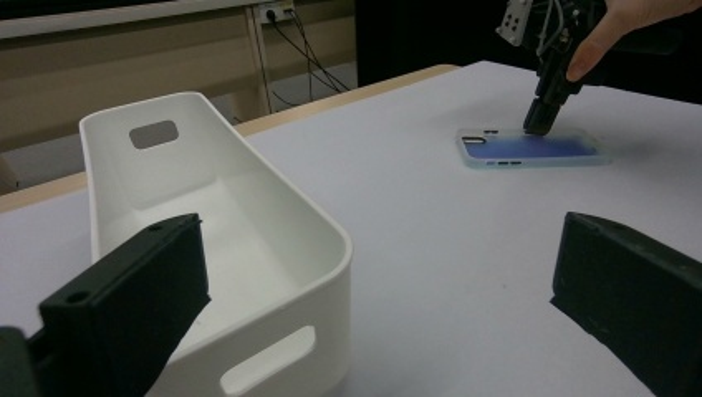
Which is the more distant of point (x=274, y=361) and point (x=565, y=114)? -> point (x=565, y=114)
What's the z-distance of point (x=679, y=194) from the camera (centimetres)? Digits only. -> 32.7
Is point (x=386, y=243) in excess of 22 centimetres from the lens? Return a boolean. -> true
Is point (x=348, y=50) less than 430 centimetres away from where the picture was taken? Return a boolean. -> true
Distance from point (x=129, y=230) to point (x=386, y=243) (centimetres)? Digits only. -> 21.5
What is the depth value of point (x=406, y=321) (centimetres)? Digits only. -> 23.2
